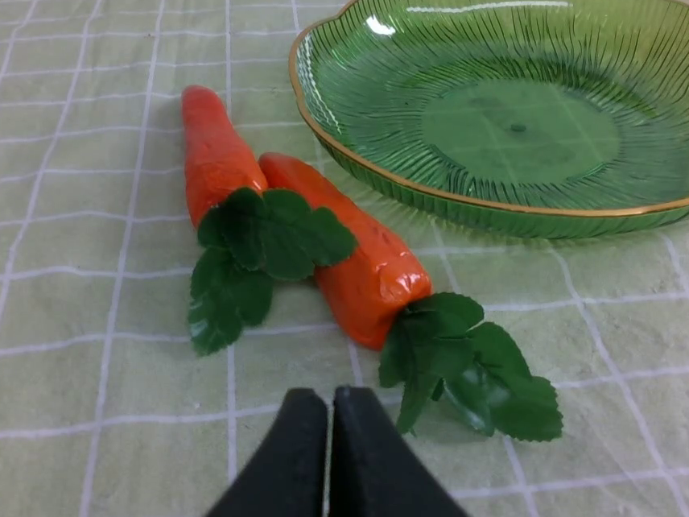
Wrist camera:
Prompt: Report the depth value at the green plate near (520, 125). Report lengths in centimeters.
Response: Close to 40.5 cm.

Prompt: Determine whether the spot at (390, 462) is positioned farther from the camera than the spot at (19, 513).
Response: No.

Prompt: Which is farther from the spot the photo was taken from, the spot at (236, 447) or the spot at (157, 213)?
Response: The spot at (157, 213) lies farther out.

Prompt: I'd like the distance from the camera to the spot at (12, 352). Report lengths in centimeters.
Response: Roughly 28.0 cm from the viewpoint.

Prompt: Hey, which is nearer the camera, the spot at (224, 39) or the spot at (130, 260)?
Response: That's the spot at (130, 260).

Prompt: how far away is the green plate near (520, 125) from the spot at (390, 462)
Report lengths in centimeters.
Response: Estimated: 34.2 cm.

